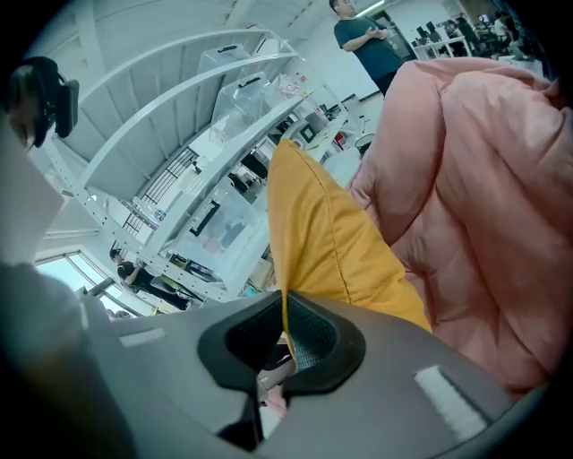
closer one? the orange fabric seen at column 327, row 242 / point column 337, row 144
the orange fabric seen at column 327, row 242
Is it the case that point column 214, row 244 lies farther from the camera than point column 251, row 124? Reply YES or NO.
NO
Tell me: point column 304, row 247 or point column 253, row 167, which is nearer the camera?
point column 304, row 247
Where along the depth axis is point column 337, row 170, counting from the camera?
approximately 134.3 centimeters
If I'm looking through this camera, how far away is point column 316, row 232?
approximately 11.9 centimeters
Estimate, in the real 3D scene, the distance from point column 337, row 144 to the orange fabric seen at column 327, row 242.
approximately 198.7 centimeters
